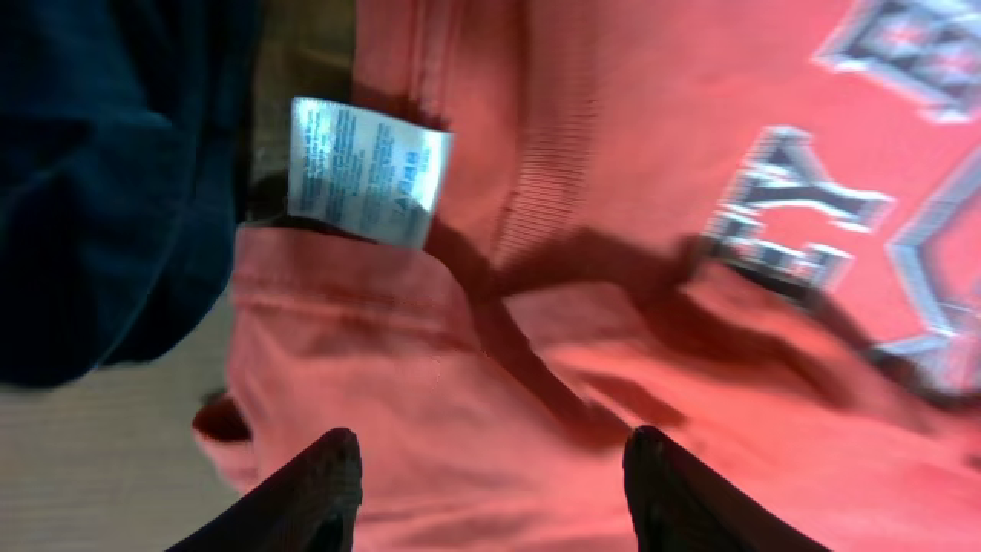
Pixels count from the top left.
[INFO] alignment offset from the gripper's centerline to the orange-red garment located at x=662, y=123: Right 4.3 centimeters, up 5.2 centimeters.
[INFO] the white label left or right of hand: Left.
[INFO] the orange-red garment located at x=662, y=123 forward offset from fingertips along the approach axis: 5.9 centimeters.
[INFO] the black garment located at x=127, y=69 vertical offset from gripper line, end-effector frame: Up 6.7 centimeters.
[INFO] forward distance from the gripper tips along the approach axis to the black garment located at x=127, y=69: 1.5 centimeters.
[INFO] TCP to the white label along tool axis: 4.9 centimeters.
